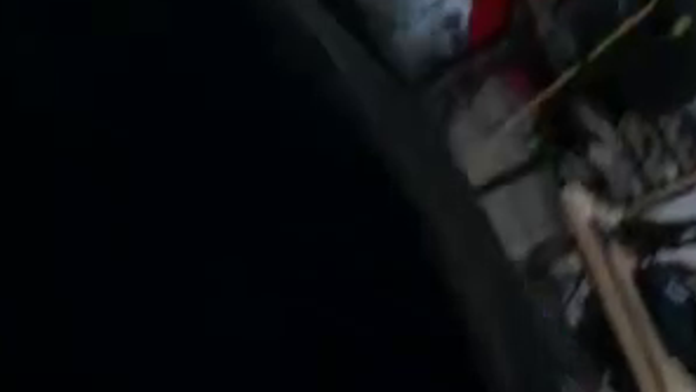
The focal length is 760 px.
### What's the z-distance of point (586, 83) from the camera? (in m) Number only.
2.342

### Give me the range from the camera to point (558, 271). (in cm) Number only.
298.9

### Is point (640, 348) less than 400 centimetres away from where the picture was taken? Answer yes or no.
Yes

